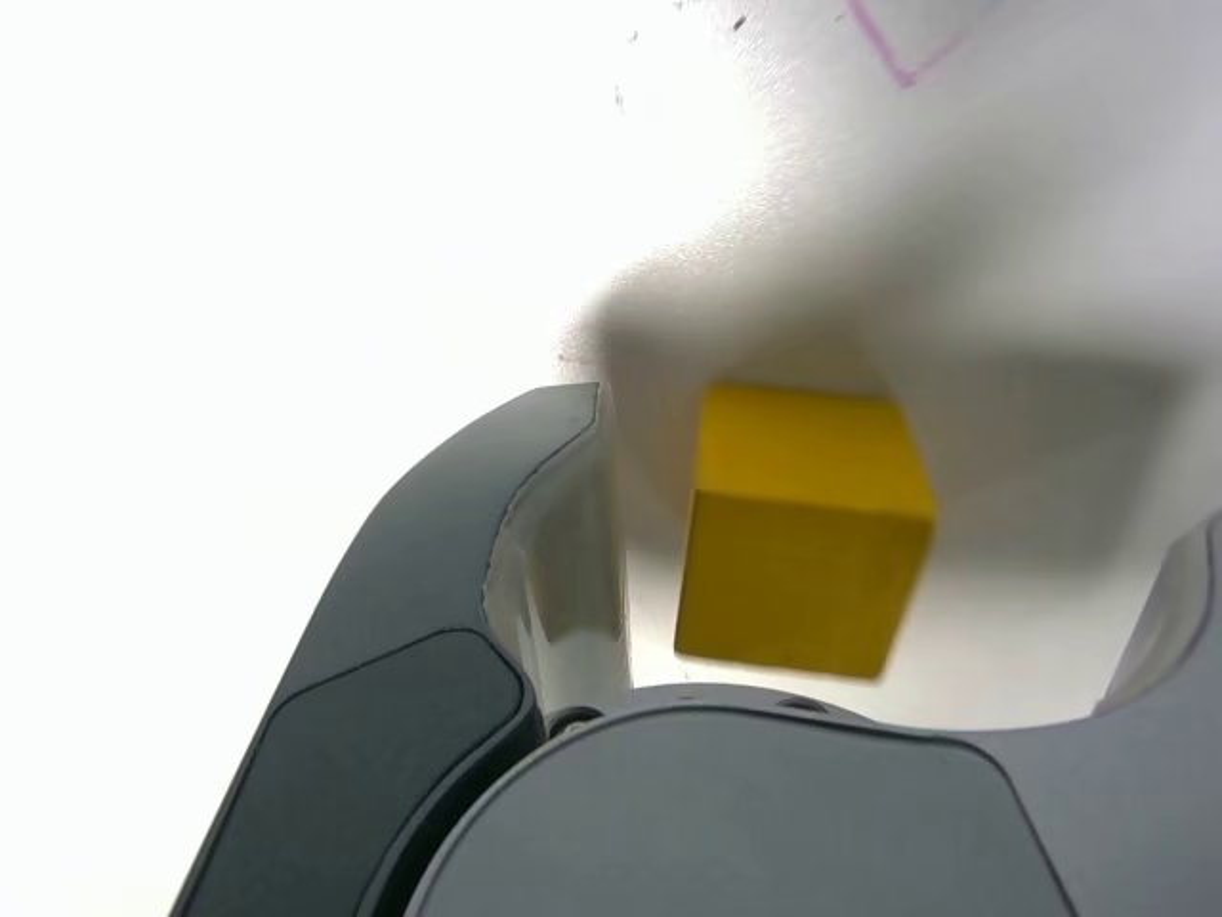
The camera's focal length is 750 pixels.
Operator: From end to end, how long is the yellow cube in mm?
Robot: 55
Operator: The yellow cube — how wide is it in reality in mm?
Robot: 39
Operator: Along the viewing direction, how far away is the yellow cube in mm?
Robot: 125
